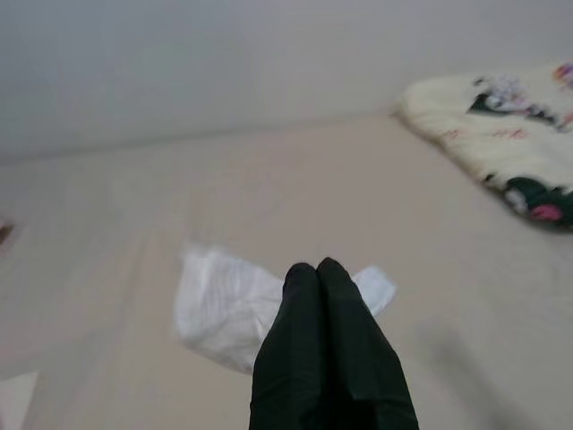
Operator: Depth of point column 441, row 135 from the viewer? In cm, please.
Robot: 78.4
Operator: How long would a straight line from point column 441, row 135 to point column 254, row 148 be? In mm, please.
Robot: 426
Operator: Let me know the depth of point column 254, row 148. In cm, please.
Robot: 88.5
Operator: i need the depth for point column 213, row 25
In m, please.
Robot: 0.831
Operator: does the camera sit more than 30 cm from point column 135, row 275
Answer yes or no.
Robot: Yes
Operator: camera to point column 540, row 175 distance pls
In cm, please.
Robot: 58.2
